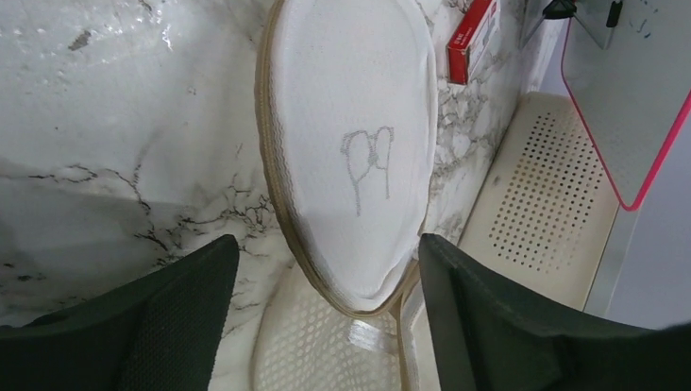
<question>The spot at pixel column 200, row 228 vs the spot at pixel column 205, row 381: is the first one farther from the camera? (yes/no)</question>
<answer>Yes</answer>
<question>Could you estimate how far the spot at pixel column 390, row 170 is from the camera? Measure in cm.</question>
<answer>The z-distance from the camera to the spot at pixel column 390, row 170 is 21.7 cm.</answer>
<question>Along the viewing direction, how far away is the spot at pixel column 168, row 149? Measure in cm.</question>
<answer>The spot at pixel column 168, row 149 has a depth from the camera of 12.7 cm.</answer>
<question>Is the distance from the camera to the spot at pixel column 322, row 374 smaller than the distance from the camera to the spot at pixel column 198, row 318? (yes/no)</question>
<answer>No</answer>
